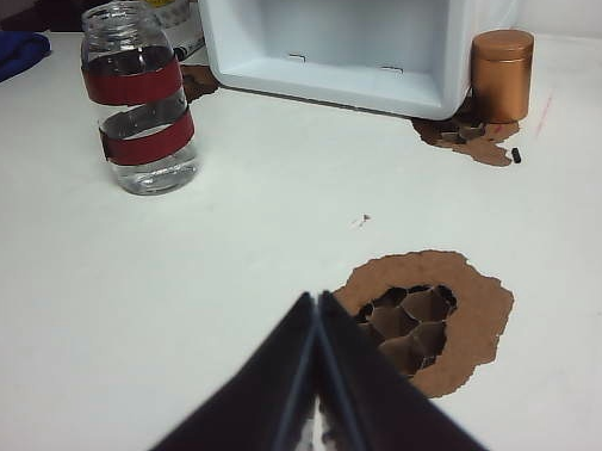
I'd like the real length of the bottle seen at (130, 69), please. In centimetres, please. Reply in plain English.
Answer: The length of the bottle seen at (130, 69) is about 13.5 cm.
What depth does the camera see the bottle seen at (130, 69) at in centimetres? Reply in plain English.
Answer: In this image, the depth of the bottle seen at (130, 69) is roughly 34.9 cm.
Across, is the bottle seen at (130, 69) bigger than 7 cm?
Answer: No
